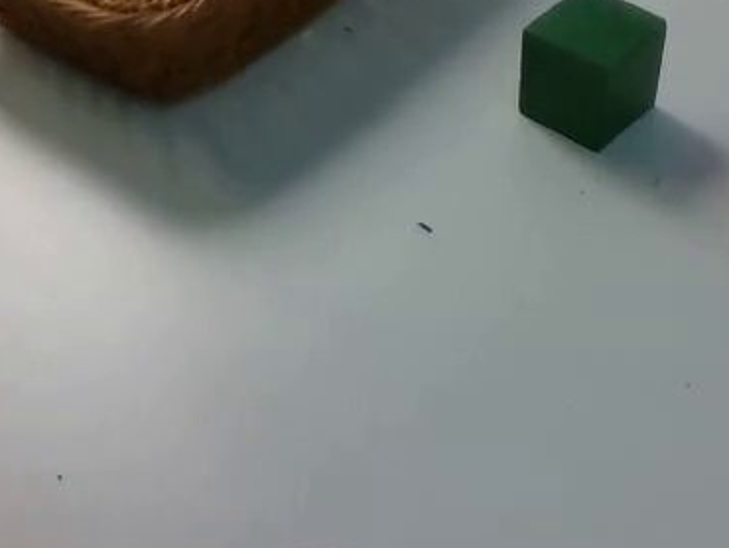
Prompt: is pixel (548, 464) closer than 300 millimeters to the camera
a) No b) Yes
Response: a

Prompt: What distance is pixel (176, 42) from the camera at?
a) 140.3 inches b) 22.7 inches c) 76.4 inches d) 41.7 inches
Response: b

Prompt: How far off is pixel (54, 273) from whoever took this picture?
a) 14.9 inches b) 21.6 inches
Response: b

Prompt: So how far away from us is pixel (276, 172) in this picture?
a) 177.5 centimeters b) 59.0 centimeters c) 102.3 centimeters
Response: b

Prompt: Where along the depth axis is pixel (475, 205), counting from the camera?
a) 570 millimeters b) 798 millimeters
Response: a

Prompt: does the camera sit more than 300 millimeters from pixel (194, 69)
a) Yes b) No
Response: a

